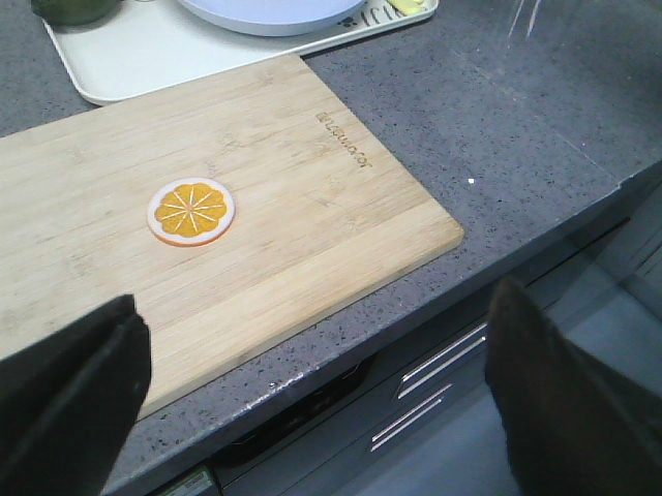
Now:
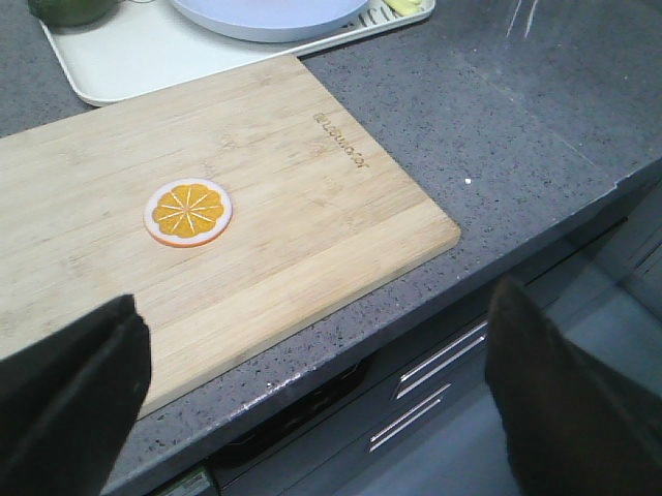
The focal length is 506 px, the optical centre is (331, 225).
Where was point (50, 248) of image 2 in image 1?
[52, 247]
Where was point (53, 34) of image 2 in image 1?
[55, 33]
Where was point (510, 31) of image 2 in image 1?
[513, 31]
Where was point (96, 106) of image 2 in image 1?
[99, 105]
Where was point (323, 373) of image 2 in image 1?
[325, 373]
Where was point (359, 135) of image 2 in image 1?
[362, 135]
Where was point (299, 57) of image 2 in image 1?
[302, 56]
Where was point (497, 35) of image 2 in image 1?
[499, 35]
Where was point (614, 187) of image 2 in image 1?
[618, 187]
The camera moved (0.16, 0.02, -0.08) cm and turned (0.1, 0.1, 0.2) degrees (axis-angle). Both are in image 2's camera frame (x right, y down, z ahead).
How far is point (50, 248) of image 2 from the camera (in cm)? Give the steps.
Same point in image 1: (52, 247)
Lens distortion: small
Corrected for the turn = (52, 247) rotated by (-0.1, -0.1, -0.2) degrees = (51, 249)
Disparity in x = 51 - 50 = 1 px, too small to triangulate
Depth ~ 31.9 cm
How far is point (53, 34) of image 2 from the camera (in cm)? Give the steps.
Same point in image 1: (55, 33)
Lens distortion: small
Corrected for the turn = (55, 33) rotated by (-0.1, -0.1, -0.2) degrees = (53, 35)
Disparity in y = 35 - 34 = 1 px, too small to triangulate
Depth ~ 47.1 cm
